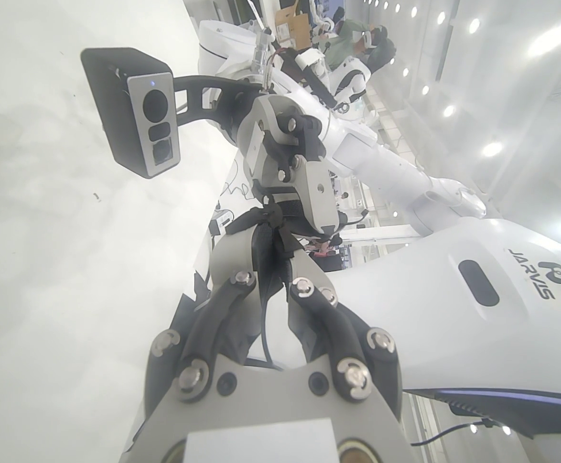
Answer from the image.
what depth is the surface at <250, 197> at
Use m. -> The depth is 2.475 metres.
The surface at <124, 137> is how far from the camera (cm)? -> Estimated at 13.1 centimetres.
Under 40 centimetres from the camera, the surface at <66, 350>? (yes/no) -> yes
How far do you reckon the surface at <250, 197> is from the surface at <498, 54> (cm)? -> That's roughly 451.5 centimetres.
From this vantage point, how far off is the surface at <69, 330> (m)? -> Its depth is about 0.234 metres.
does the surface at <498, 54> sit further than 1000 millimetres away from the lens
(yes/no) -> yes
